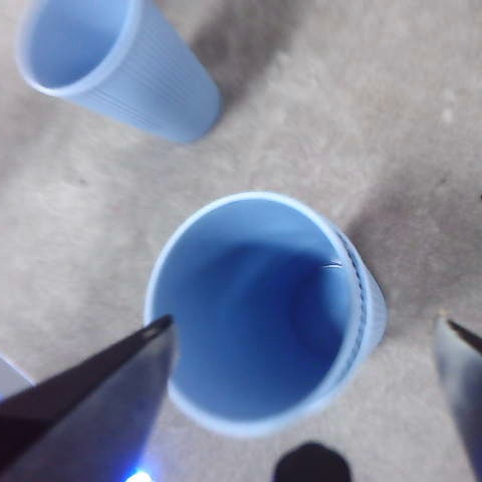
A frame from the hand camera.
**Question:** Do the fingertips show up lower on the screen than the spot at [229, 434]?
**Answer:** no

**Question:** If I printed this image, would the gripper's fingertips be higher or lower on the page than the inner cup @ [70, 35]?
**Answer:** lower

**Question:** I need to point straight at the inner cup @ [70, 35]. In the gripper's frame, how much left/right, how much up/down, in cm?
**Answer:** left by 14.3, up by 8.8

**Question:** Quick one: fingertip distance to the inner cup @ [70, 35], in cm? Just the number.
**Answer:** 25.3

